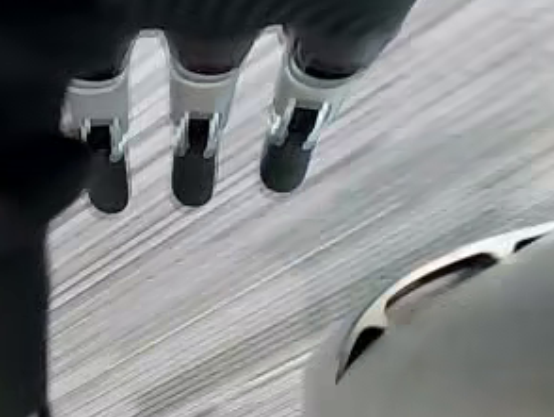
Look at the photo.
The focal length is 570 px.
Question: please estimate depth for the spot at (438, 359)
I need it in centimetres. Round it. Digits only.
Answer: 18

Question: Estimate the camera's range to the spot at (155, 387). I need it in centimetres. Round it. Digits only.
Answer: 62

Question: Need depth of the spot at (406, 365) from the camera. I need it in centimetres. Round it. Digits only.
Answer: 19

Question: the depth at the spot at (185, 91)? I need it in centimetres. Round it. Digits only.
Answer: 11

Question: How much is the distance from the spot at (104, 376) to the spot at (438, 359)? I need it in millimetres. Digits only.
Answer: 541

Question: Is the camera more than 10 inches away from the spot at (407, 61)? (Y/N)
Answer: Y

